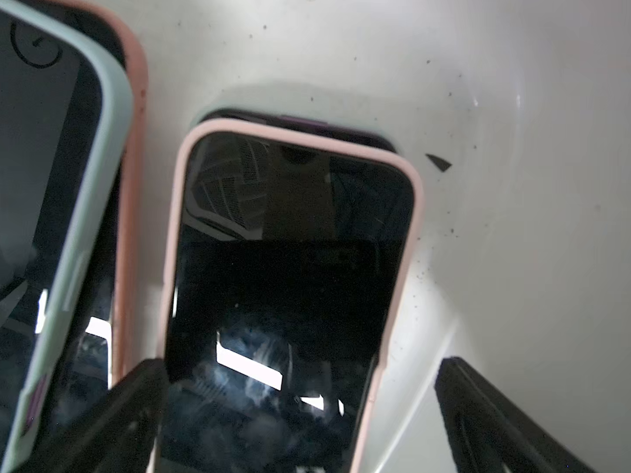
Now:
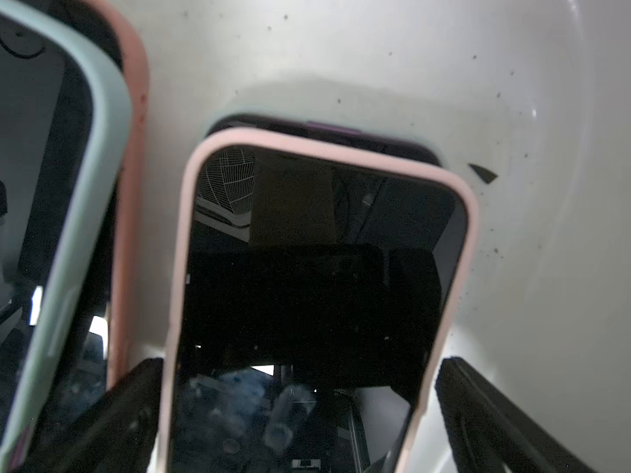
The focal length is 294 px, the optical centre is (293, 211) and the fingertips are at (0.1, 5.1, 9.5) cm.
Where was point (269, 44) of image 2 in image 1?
[251, 49]
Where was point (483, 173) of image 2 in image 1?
[439, 162]
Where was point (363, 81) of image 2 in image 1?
[332, 82]
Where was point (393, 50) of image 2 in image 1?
[358, 56]
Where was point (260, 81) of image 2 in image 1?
[243, 81]
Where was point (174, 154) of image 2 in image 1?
[168, 144]
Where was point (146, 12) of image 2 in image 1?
[145, 22]
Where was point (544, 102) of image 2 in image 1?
[489, 101]
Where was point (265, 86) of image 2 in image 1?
[247, 86]
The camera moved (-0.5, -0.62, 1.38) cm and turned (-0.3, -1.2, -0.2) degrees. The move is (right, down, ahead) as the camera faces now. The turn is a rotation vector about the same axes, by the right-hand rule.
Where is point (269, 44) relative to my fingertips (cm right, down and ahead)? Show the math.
Match in image 1: (251, 49)
Lens distortion: small, but non-square pixels can throw off triangulation
Estimated depth ≈ 8.2 cm
Right of the camera ≈ -0.7 cm
Down from the camera ≈ -4.4 cm
From the fingertips = (right, down, depth) - fingertips = (-0.7, -4.4, 8.2) - (0.1, 5.1, 9.5) = (-0.8, -9.5, -1.3) cm
Would the fingertips close on that exact spot? no
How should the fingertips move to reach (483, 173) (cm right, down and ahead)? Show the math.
Match in image 1: (439, 162)
Lens distortion: small
With the camera's turn undone = (439, 162) rotated by (0.3, 1.2, 0.2) degrees = (447, 160)
Disparity in x = 447 - 483 = -36 px
Pixels from centre = 447 - 293 = 154 px
Depth = (focal length * move right - pixels from centre * move ahead) / disparity = (294 * (-0.5) - 154 * 1.38) / (-36) = (-147 - 212.52) / (-36) = -359.52 / (-36) = 10.0 cm
Right of the camera = (x - centre x) * depth / focal length = (483 - 293) * 10.0 / 294 = 6.5 cm
Down from the camera = (y - centre y) * depth / focal length = (173 - 211) * 10.0 / 294 = -1.3 cm
From the fingertips = (right, down, depth) - fingertips = (6.5, -1.3, 10.0) - (0.1, 5.1, 9.5) = (6.4, -6.4, 0.5) cm
Would the fingertips close on that exact spot? no
